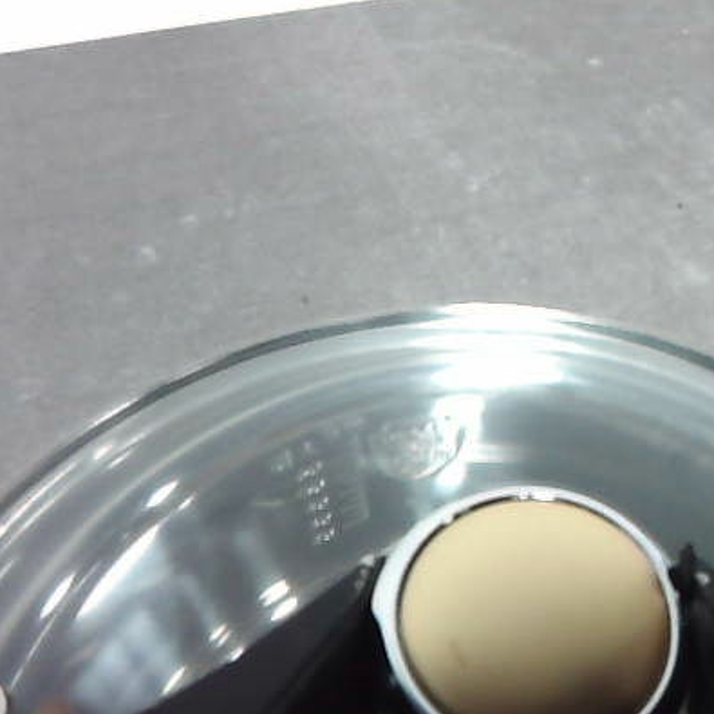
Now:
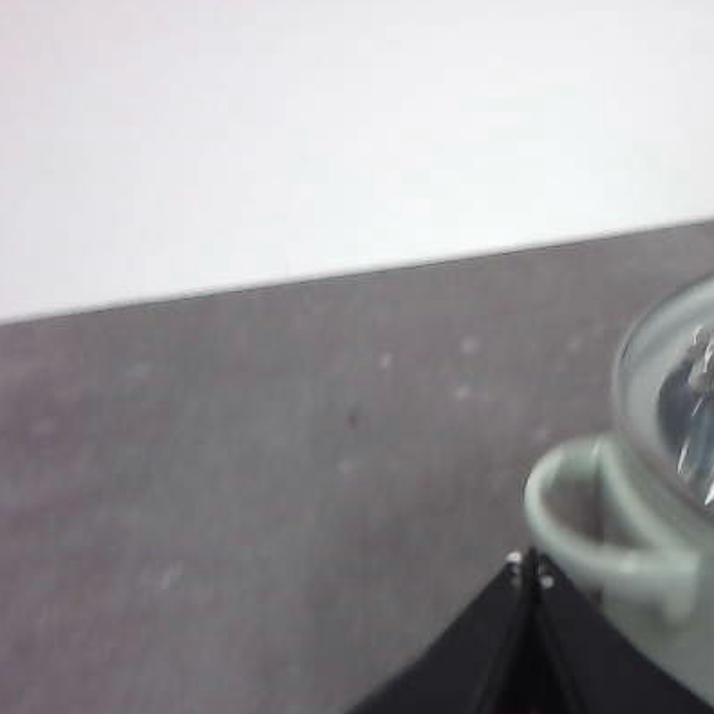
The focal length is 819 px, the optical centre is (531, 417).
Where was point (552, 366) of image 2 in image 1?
[113, 300]
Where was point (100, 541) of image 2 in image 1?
out of view
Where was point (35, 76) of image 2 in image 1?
out of view
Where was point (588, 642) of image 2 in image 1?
on the gripper
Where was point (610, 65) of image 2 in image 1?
out of view
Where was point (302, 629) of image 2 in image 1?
out of view
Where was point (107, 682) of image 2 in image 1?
out of view
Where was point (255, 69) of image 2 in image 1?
out of view
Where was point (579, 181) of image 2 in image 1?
out of view
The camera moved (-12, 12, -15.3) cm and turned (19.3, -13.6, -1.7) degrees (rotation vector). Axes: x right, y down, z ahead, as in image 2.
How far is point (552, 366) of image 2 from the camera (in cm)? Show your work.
Same point in image 1: (113, 300)
Lens distortion: small
Corrected for the turn = (113, 300) rotated by (-19.3, 13.6, 1.7) degrees = (334, 569)
Disparity in x = 334 - 552 = -218 px
Pixels from centre = 334 - 531 = -197 px
Depth = (focal length * move right - pixels from centre * move ahead) / disparity = (819 * (-12) - (-197) * (-15.3)) / (-218) = (-9828 - 3014.1) / (-218) = -12842.1 / (-218) = 58.9 cm
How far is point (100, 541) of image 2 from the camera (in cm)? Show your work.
Same point in image 1: out of view, so can't triangulate
Estimated depth ≈ 46.4 cm
